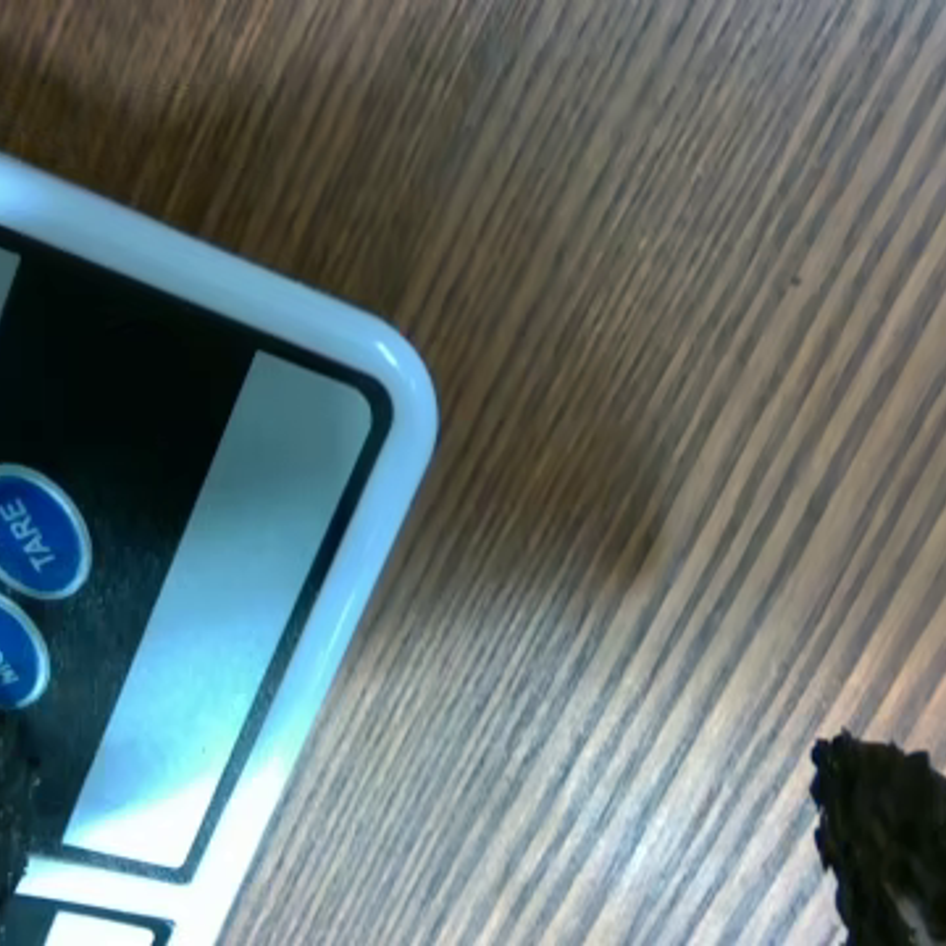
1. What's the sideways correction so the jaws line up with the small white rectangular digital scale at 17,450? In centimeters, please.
Left by 4.2 cm
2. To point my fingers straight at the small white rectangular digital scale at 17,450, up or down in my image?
Up
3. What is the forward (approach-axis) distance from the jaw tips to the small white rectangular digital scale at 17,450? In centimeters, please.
0.7 cm
